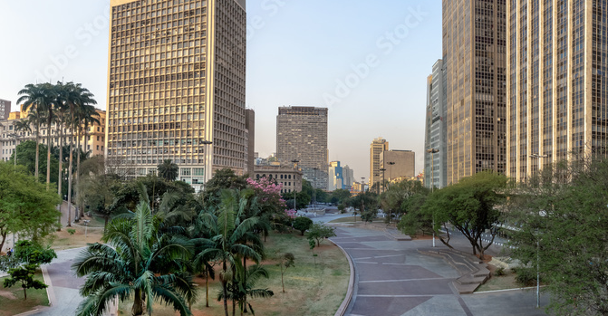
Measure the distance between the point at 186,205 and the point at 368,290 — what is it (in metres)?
19.2

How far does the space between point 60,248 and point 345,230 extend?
41362mm

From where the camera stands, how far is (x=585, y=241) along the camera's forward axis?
1548 cm

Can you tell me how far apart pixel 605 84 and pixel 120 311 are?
8677cm

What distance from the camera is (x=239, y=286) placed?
1976cm

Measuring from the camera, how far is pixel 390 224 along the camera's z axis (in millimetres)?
75536

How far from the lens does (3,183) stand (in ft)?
72.9

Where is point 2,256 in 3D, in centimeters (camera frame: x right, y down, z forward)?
(-1773, 576, 2531)

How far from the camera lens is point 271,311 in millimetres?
23875

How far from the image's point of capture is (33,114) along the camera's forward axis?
60166 mm

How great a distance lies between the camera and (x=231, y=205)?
60.8 ft

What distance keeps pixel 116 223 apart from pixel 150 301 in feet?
10.2

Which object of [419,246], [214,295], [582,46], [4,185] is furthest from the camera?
[582,46]

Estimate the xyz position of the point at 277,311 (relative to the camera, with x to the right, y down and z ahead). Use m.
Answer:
(-1.44, 8.50, 23.71)

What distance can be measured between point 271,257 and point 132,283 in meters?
25.2

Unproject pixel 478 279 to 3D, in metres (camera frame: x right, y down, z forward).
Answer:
(12.77, 8.81, 30.70)

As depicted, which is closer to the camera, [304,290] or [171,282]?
[171,282]

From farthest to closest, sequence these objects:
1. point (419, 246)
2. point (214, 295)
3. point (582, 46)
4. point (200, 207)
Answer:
point (582, 46) > point (419, 246) > point (200, 207) > point (214, 295)

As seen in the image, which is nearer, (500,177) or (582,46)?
(500,177)

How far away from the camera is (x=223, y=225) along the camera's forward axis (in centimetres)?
1840

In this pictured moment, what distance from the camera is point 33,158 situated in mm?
79907

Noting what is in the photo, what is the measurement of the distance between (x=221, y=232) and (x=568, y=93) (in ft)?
268

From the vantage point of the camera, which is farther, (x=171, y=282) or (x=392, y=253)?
(x=392, y=253)
